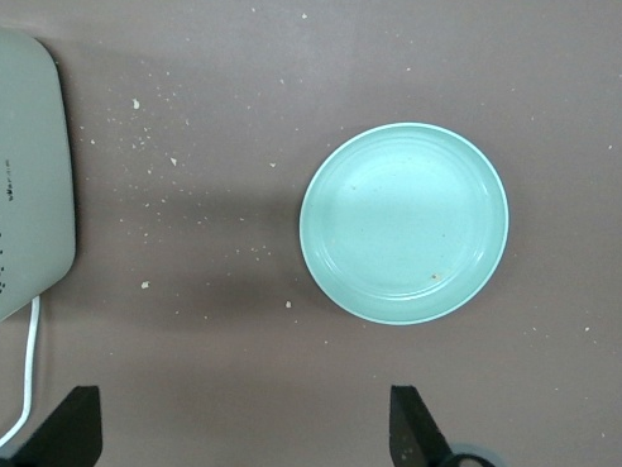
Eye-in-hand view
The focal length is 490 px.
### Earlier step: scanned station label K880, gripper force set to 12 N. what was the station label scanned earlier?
K880

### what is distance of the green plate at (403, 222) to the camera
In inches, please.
19.6 inches, roughly.

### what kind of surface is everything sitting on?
A plain, flat grey-brown surface scattered with pale crumbs.

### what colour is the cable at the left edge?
White

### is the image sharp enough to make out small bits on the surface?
Yes, it's clear enough that small specks and crumbs show up.

